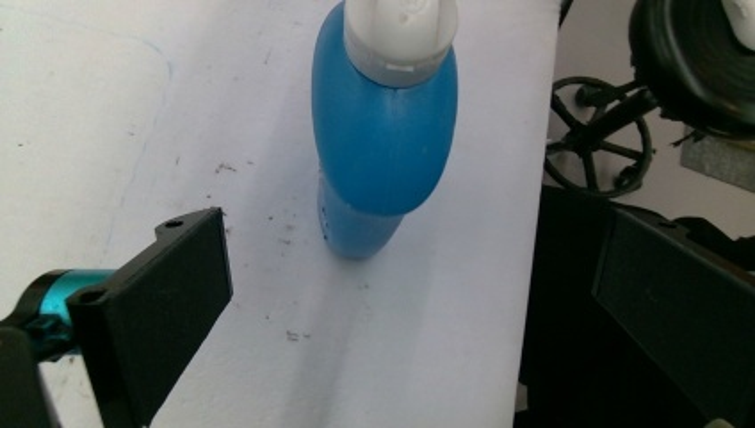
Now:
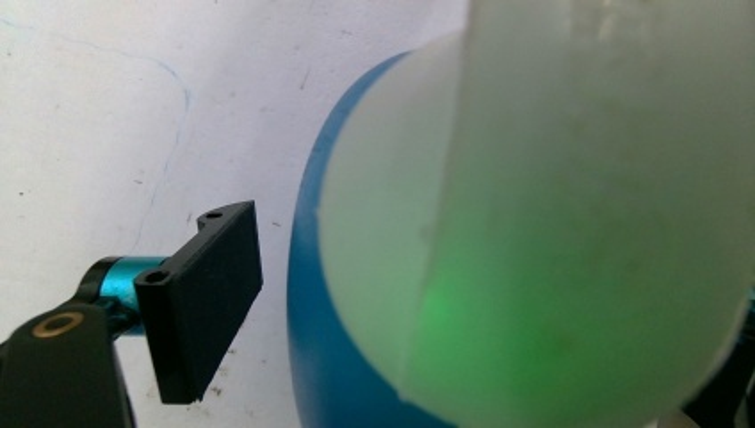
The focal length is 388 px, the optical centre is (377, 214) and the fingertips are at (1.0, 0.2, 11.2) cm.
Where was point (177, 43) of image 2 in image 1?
[159, 26]
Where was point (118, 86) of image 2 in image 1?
[108, 58]
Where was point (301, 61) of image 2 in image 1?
[264, 43]
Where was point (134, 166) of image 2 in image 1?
[126, 121]
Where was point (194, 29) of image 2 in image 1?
[174, 16]
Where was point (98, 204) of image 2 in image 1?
[95, 151]
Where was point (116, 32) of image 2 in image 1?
[104, 16]
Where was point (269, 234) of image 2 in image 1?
[245, 171]
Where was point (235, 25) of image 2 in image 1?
[209, 15]
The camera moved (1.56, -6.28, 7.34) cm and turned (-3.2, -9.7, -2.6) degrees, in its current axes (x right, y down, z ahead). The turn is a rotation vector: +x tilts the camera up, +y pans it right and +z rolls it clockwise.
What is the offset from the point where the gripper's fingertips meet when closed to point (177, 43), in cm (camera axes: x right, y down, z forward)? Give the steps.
In image 1: (159, 26)
Lens distortion: small
With the camera's turn undone = (159, 26) rotated by (3.2, 9.7, 2.6) degrees = (242, 6)
Parallax in x = 242 - 177 = 65 px
Pixels from centre = 242 - 377 = -135 px
Depth = (focal length * move right - pixels from centre * move ahead) / parallax = (388 * 1.56 - (-135) * 7.34) / 65 = (605.28 - (-990.9)) / 65 = 1596.18 / 65 = 24.6 cm
Right of the camera ~ -12.9 cm
Down from the camera ~ -10.9 cm
From the fingertips = (right, down, depth) - fingertips = (-12.9, -10.9, 24.6) - (1.0, 0.2, 11.2) = (-13.9, -11.1, 13.4) cm
Between the fingers? no
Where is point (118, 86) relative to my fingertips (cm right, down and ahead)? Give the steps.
In image 1: (108, 58)
Lens distortion: small
With the camera's turn undone = (108, 58) rotated by (3.2, 9.7, 2.6) degrees = (198, 38)
Parallax in x = 198 - 118 = 80 px
Pixels from centre = 198 - 377 = -179 px
Depth = (focal length * move right - pixels from centre * move ahead) / parallax = (388 * 1.56 - (-179) * 7.34) / 80 = (605.28 - (-1313.86)) / 80 = 1919.14 / 80 = 24.0 cm
Right of the camera ~ -16.2 cm
Down from the camera ~ -8.0 cm
From the fingertips = (right, down, depth) - fingertips = (-16.2, -8.0, 24.0) - (1.0, 0.2, 11.2) = (-17.2, -8.2, 12.8) cm
Between the fingers? no
